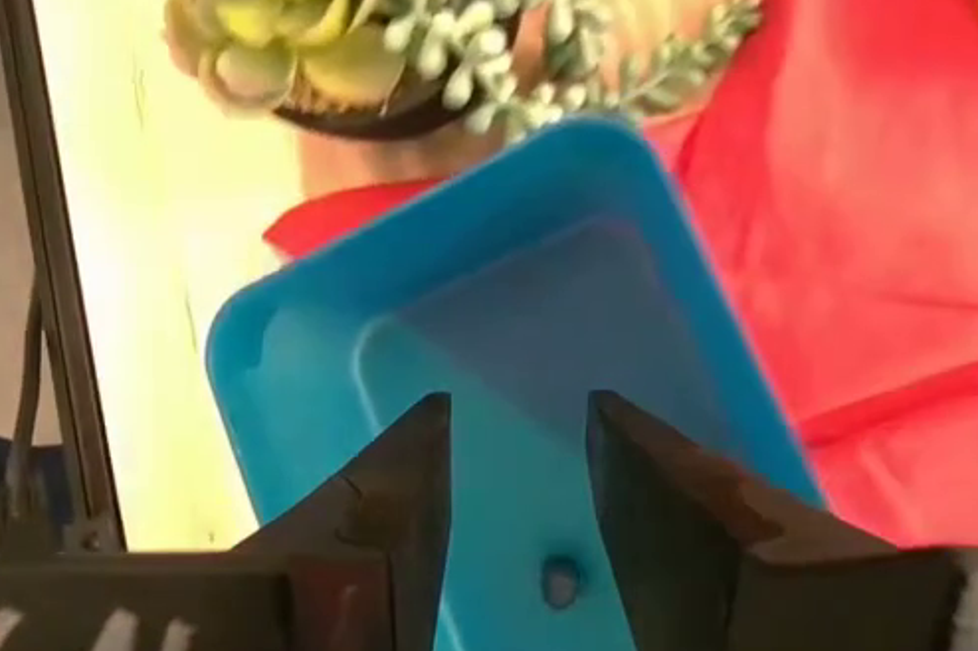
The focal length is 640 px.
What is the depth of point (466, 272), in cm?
21.7
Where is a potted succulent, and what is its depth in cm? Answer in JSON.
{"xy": [355, 40], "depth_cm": 16.9}
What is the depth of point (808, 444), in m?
0.185
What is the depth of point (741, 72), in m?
0.198
